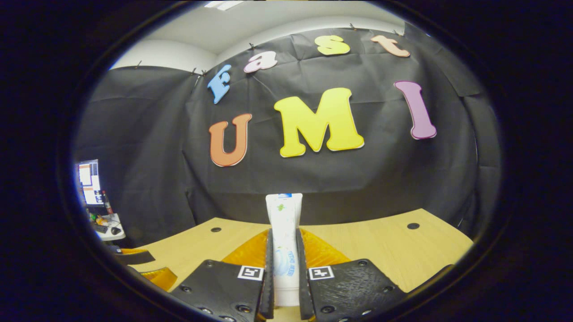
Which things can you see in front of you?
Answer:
I can see a white tube between gripper fingers, a wooden-looking table, colourful letters on a black backdrop, and a lit screen off to the left.
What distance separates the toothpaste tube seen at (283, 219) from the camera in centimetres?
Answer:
Approx. 13.6 centimeters
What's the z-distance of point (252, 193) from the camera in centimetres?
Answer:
Approx. 59.2 centimeters
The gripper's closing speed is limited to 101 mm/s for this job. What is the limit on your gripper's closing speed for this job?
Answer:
My gripper's closing speed is limited to 101 mm/s.
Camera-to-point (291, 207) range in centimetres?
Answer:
Approx. 14.6 centimeters
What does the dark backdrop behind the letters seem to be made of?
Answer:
Black fabric
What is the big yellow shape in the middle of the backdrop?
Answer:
The letter M
